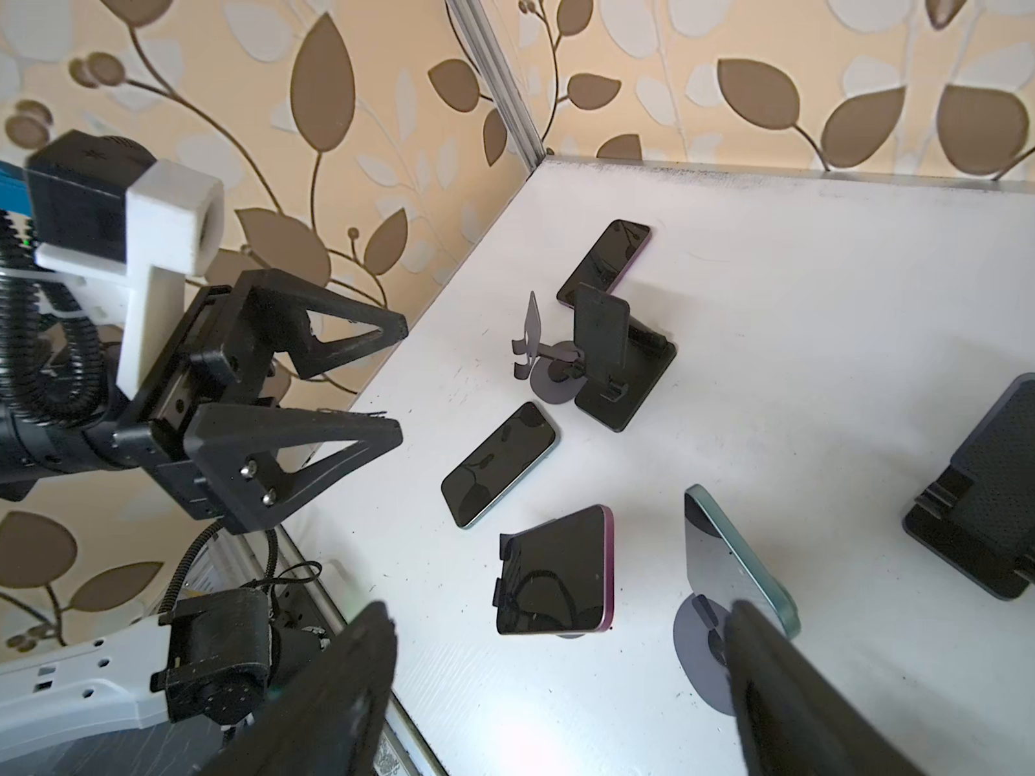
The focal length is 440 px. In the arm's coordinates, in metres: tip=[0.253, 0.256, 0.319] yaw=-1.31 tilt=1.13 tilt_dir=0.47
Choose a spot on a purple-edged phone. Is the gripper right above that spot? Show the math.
Purple-edged phone: at (554, 586)
Going straight down, the gripper lands at: (719, 693)
Error right in the image: about -0.087 m
Error up in the image: about 0.054 m
Image right, in the arm's axes = (cos(yaw), sin(yaw)) = (cos(-1.31), sin(-1.31)) = (0.258, -0.966)
Image up, in the arm's axes = (-sin(yaw), cos(yaw)) = (0.966, 0.258)
Move = error right * image right + error up * image up = -0.087 * (0.258, -0.966) + 0.054 * (0.966, 0.258) = (0.030, 0.098) m
Goal = tip + move = (0.253, 0.256) + (0.030, 0.098) = (0.283, 0.354) m
Length of the move = sqrt(0.030^2 + 0.098^2) = 0.102 m
Lined up (within 0.02 m)? 0.102 >= 0.02, so no
